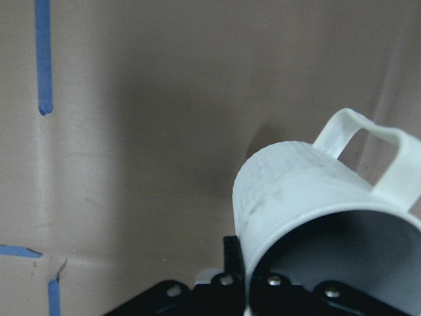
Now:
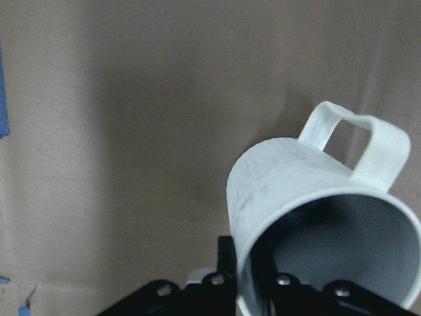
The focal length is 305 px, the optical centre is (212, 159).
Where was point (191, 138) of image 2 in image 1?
[222, 119]
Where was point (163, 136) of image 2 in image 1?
[196, 117]
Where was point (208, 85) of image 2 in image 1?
[241, 69]
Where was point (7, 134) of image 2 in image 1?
[50, 111]
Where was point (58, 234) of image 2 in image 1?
[91, 210]
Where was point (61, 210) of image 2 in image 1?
[96, 186]
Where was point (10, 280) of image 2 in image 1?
[42, 254]
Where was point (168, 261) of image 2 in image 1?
[194, 237]
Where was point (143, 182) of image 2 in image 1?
[175, 160]
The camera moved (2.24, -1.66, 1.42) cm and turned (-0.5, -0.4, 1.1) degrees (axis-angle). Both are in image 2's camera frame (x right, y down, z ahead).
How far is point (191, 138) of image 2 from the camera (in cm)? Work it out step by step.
In image 1: (222, 119)
Lens distortion: small
Without the rotation = (222, 119) rotated by (0.5, 0.4, -1.1) degrees = (223, 116)
Shift in x = 223 - 191 = 32 px
Pixels from centre = 223 - 212 = 11 px
Depth = (focal length * move right - pixels from centre * move ahead) / shift = (305 * 2.24 - 11 * 1.42) / 32 = (683.2 - 15.62) / 32 = 667.58 / 32 = 20.9 cm
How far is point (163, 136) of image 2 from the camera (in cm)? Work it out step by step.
In image 1: (196, 117)
Lens distortion: small
Without the rotation = (196, 117) rotated by (0.5, 0.4, -1.1) degrees = (197, 115)
Shift in x = 197 - 163 = 34 px
Pixels from centre = 197 - 212 = -15 px
Depth = (focal length * move right - pixels from centre * move ahead) / shift = (305 * 2.24 - (-15) * 1.42) / 34 = (683.2 - (-21.3)) / 34 = 704.5 / 34 = 20.7 cm
